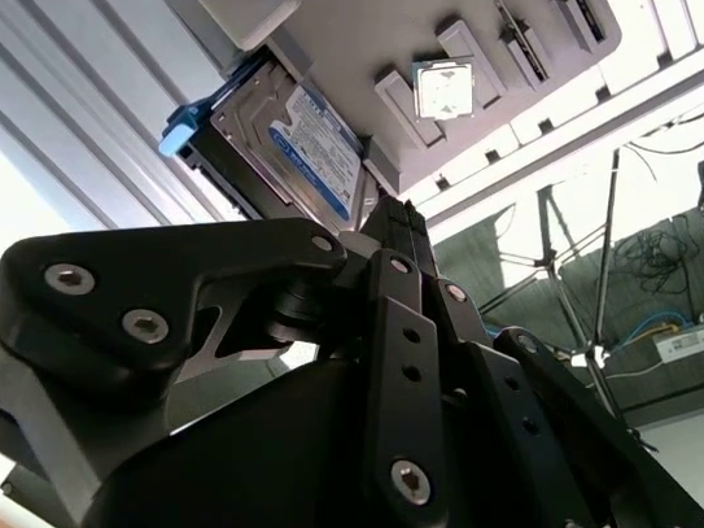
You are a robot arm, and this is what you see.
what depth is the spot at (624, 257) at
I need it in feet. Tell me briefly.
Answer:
4.4ft.
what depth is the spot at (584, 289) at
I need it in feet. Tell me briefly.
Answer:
I'd estimate 4.6ft.
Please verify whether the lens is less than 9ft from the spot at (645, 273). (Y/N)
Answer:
Y
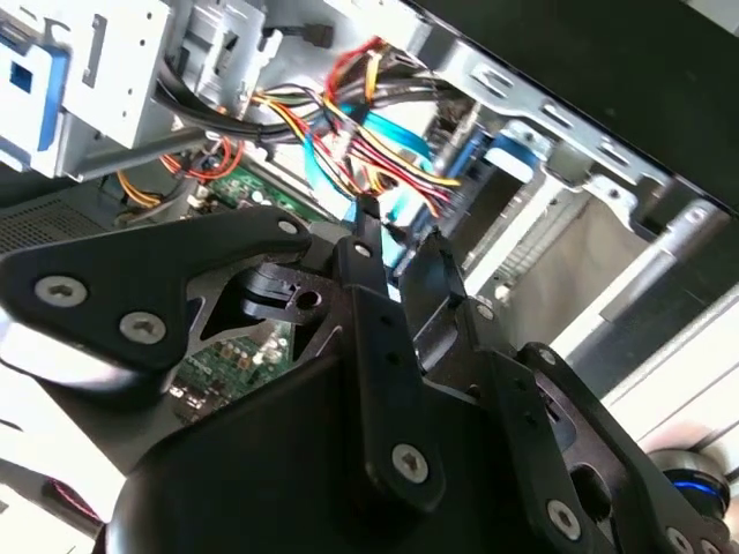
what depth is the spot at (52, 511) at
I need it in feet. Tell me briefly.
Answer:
1.1ft.
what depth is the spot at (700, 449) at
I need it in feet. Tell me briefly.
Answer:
I'd estimate 1.2ft.
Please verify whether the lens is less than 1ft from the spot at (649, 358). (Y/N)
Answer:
Y
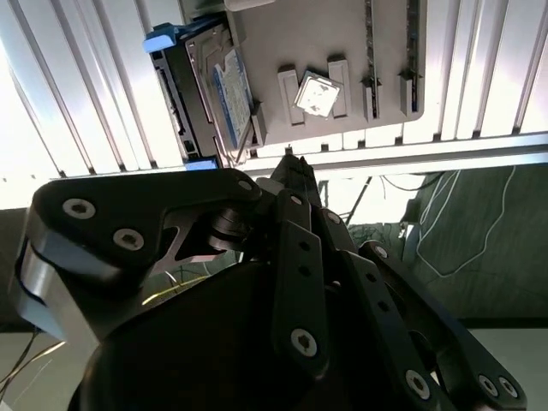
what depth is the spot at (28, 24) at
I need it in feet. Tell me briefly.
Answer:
1.1ft.
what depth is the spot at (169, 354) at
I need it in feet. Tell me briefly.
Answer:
I'd estimate 0.2ft.
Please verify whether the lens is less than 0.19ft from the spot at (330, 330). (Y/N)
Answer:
N
